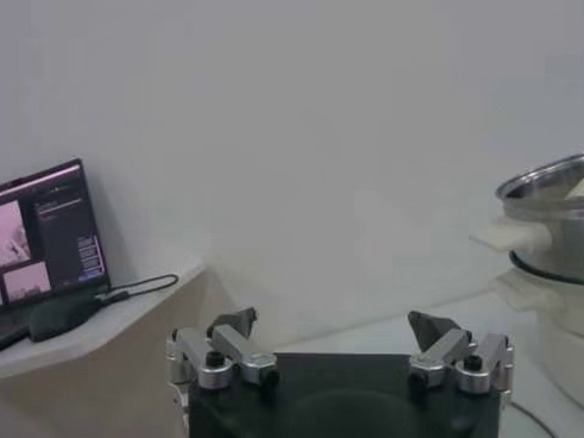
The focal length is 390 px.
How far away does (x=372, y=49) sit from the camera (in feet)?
2.17

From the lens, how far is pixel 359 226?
0.71 m

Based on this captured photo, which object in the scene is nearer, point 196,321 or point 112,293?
point 112,293

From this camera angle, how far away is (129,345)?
32.13 inches

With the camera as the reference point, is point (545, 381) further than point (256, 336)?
No

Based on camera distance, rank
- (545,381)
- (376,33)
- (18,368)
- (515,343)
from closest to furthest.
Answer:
(545,381) → (18,368) → (515,343) → (376,33)

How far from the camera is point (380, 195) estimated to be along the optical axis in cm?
69.3

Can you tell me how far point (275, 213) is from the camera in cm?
73.1

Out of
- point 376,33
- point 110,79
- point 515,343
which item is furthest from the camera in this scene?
point 110,79

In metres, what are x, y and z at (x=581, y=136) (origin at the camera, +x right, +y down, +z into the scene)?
(0.482, -0.138, 0.615)

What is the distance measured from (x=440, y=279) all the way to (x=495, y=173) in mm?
209

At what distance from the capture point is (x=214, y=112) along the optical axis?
0.72m

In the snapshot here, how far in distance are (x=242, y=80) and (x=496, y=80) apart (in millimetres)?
438

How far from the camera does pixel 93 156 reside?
0.78m

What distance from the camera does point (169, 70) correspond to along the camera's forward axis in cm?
72.7

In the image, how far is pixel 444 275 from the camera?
0.69 m

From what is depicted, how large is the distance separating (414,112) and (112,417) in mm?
864

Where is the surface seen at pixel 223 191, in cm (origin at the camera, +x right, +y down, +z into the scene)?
(-12.7, -5.2, 74.2)

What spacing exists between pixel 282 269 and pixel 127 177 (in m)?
0.34

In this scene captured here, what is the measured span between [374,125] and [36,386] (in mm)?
886

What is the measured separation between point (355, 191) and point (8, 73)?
27.50 inches

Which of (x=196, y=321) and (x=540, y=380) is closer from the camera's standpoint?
(x=540, y=380)

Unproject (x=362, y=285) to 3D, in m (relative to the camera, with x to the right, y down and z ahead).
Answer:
(0.132, 0.123, 0.722)
